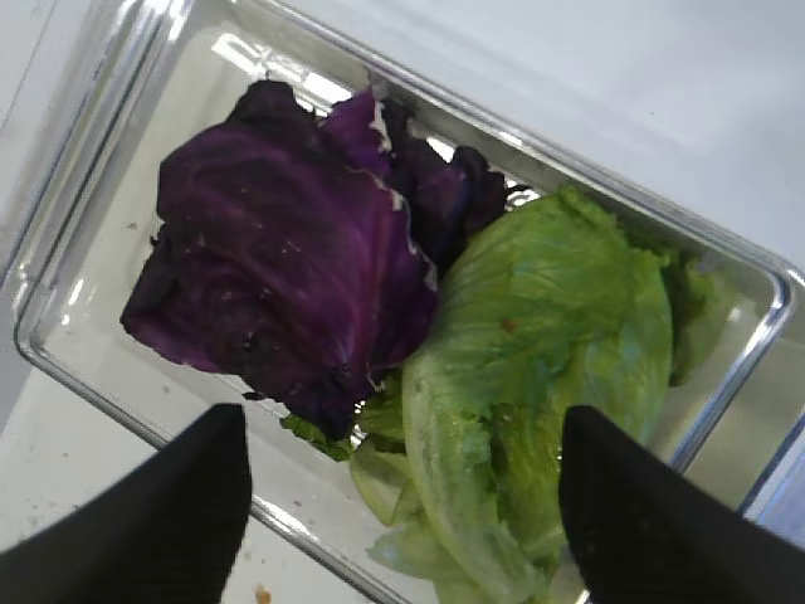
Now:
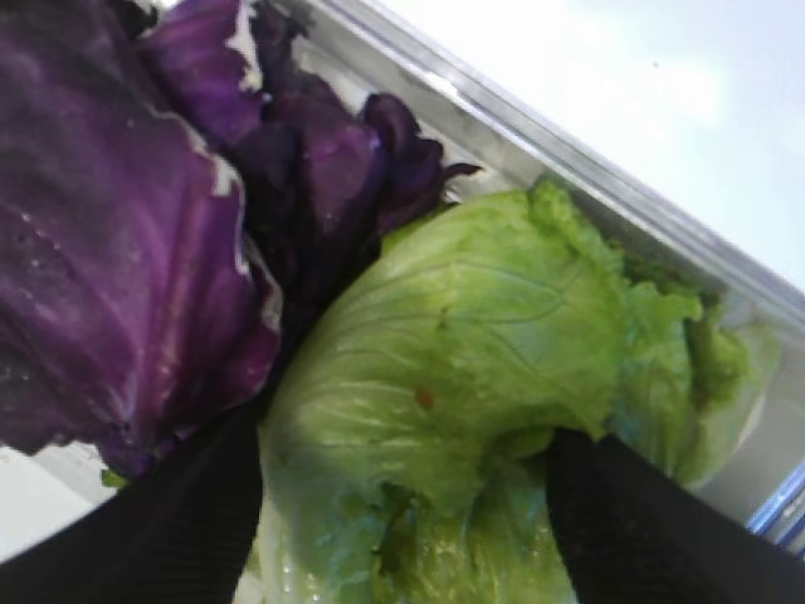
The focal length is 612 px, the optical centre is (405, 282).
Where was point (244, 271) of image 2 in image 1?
[414, 253]
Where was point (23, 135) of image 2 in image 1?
[281, 194]
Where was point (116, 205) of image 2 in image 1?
[337, 226]
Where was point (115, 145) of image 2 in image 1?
[333, 192]
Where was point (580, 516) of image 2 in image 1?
on the gripper
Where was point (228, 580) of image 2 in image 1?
on the gripper
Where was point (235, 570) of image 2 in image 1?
on the gripper
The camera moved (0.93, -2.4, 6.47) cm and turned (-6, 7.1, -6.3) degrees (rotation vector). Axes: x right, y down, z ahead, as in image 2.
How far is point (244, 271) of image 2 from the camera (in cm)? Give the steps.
In image 1: (414, 253)
Lens distortion: small
Without the rotation = (414, 253) rotated by (6, -7.1, 6.3) degrees = (344, 185)
Parallax in x = 344 - 244 = 100 px
Pixels from centre = 344 - 405 = -61 px
Depth = (focal length * move right - pixels from centre * move ahead) / parallax = (612 * 0.93 - (-61) * 6.47) / 100 = (569.16 - (-394.67)) / 100 = 963.83 / 100 = 9.6 cm
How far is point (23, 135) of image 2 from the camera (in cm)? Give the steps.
In image 1: (281, 194)
Lens distortion: small
Without the rotation = (281, 194) rotated by (6, -7.1, 6.3) degrees = (211, 105)
Parallax in x = 211 - 23 = 188 px
Pixels from centre = 211 - 405 = -194 px
Depth = (focal length * move right - pixels from centre * move ahead) / parallax = (612 * 0.93 - (-194) * 6.47) / 188 = (569.16 - (-1255.18)) / 188 = 1824.34 / 188 = 9.7 cm
